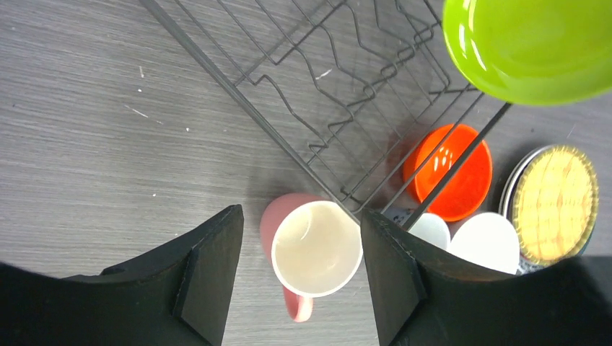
Prompt: With sorted(objs, key=lambda o: -o.x), would the orange-red bowl @ (x=457, y=202) appear before or after a detection at the image's centre column?
Response: before

Prompt: To push the orange-red bowl @ (x=457, y=202) out of the shot without it ever being centred, should the camera turn left or right?
Response: left

